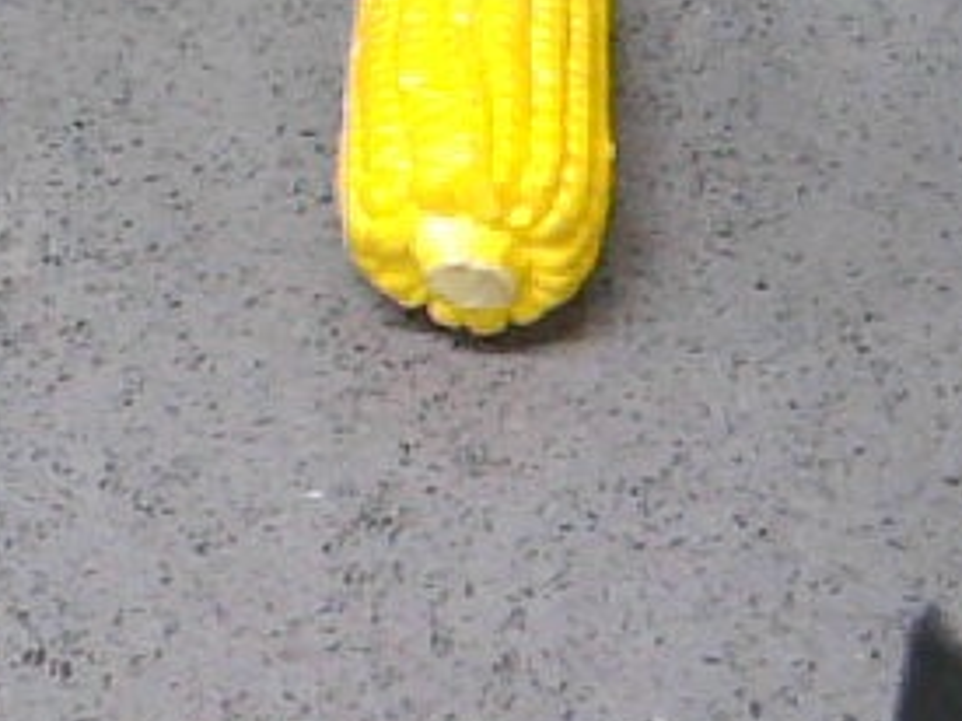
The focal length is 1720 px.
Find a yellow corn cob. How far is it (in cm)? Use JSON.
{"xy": [477, 141], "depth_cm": 30.3}
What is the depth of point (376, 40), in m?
0.327
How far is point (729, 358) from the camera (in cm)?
33.1
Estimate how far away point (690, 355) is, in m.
0.331
